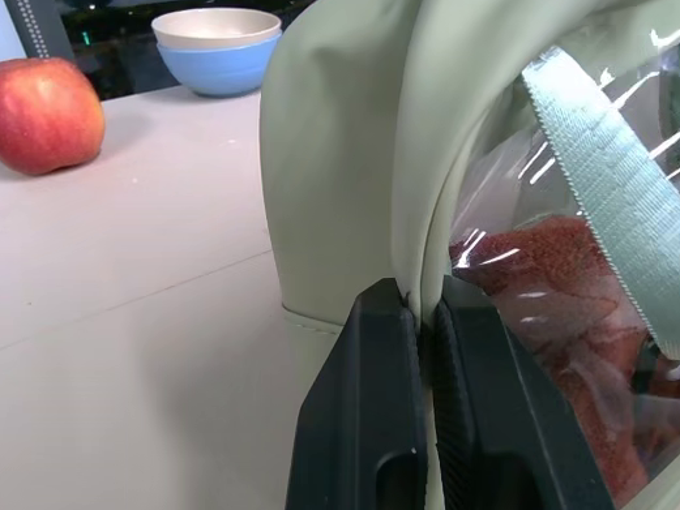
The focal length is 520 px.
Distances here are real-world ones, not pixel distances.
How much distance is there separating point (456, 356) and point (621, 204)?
1.92 inches

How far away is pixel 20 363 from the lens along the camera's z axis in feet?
0.84

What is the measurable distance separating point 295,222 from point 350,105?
3.2 cm

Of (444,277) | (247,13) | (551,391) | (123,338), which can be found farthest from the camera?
(247,13)

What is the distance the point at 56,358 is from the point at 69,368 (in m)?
0.01

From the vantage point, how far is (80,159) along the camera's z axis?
447 millimetres

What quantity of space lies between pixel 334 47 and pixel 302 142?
0.074ft

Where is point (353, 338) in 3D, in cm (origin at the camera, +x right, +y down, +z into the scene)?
(0.2, 1.2, 7.2)

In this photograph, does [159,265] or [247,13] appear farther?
[247,13]

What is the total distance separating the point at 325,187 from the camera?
118 mm

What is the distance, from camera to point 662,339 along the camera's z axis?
8.9 centimetres

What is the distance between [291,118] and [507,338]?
7.7 cm

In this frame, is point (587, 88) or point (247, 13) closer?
point (587, 88)

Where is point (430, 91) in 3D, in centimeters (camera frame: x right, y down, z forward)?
(1.5, -2.7, 8.4)

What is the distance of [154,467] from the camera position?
19.6cm

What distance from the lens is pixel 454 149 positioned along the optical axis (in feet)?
0.26

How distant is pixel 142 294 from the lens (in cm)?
29.4

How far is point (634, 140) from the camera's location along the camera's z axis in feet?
0.29

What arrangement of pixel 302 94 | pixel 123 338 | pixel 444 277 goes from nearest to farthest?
pixel 444 277 → pixel 302 94 → pixel 123 338

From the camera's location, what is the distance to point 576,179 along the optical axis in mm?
94

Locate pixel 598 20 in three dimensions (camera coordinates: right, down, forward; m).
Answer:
(0.050, -0.046, 0.097)

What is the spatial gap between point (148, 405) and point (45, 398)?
2.00 inches

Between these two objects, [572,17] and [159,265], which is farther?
[159,265]
